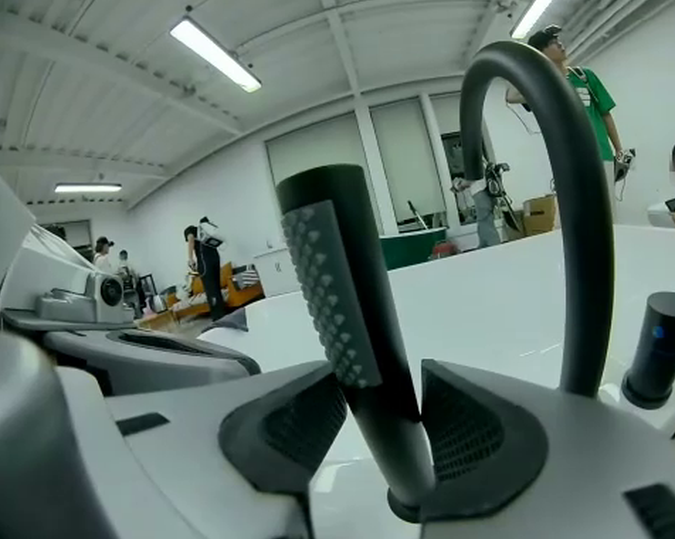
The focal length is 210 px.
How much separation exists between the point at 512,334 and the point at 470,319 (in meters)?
0.20

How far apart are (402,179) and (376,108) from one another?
1.24m

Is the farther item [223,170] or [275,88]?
[223,170]

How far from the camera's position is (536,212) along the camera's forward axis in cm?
168.2

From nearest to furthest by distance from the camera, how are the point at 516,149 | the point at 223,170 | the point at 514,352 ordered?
the point at 514,352 → the point at 516,149 → the point at 223,170

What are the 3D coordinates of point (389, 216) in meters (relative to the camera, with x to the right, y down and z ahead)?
(0.763, -0.805, 3.091)

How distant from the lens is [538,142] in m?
2.09

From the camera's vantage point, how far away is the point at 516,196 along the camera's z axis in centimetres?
240.4

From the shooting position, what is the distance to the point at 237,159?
3496 mm

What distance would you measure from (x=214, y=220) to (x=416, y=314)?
4.20 m

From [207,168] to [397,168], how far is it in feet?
11.42

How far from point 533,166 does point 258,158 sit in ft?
14.76

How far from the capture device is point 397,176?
9.901ft

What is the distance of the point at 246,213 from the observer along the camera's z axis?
12.058ft

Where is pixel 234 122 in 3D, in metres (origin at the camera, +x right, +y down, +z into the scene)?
(-1.727, -2.267, 2.950)

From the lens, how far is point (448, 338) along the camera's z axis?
2.408 ft

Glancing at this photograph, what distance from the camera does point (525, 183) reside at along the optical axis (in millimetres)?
2315

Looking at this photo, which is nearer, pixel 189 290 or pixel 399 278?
pixel 399 278

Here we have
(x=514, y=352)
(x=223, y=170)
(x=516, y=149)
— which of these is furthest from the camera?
(x=223, y=170)

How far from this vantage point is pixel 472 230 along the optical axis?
108.02 inches

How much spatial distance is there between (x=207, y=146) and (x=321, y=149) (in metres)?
2.11

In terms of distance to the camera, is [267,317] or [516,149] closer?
[267,317]

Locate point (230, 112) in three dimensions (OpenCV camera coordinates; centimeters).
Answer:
(-173.0, -231.2, 275.4)
